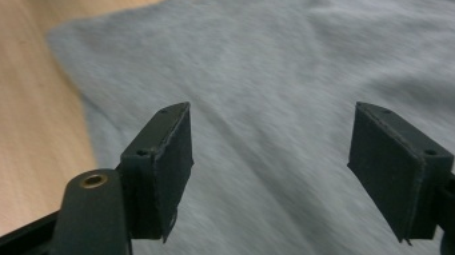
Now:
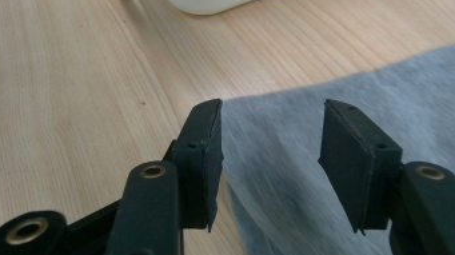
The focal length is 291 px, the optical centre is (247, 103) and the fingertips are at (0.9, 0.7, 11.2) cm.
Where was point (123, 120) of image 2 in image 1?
[7, 55]
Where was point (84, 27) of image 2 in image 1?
out of view
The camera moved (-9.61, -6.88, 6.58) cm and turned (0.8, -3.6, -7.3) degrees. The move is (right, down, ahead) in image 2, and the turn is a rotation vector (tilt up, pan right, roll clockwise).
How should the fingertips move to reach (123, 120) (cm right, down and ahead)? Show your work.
In image 1: (7, 55)
Lens distortion: small
With the camera's turn undone = (7, 55) rotated by (-0.8, 3.6, 7.3) degrees = (44, 34)
Parallax in y = 34 - 120 = -86 px
Pixels from centre = 34 - 103 = -69 px
Depth = (focal length × move down - pixels from centre × move ahead) / parallax = (291 × (-6.88) - (-69) × 6.58) / (-86) = (-2002.08 - (-454.02)) / (-86) = -1548.06 / (-86) = 18.0 cm
Right of the camera = (x - centre x) × depth / focal length = (123 - 247) × 18.0 / 291 = -7.7 cm
Down from the camera = (y - centre y) × depth / focal length = (120 - 103) × 18.0 / 291 = 1.1 cm
From the fingertips = (right, down, depth) - fingertips = (-7.7, 1.1, 18.0) - (0.9, 0.7, 11.2) = (-8.6, 0.4, 6.8) cm
Would the fingertips close on that exact spot? no
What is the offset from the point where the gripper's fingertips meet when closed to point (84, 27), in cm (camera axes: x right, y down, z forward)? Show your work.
In image 1: out of view, so can't triangulate
Depth ≈ 22.4 cm
Right of the camera = (x - centre x) × depth / focal length = (84 - 247) × 22.4 / 291 = -12.5 cm
Down from the camera = (y - centre y) × depth / focal length = (27 - 103) × 22.4 / 291 = -5.9 cm
From the fingertips = (right, down, depth) - fingertips = (-12.5, -5.9, 22.4) - (0.9, 0.7, 11.2) = (-13.4, -6.6, 11.2) cm
Would the fingertips close on that exact spot? no
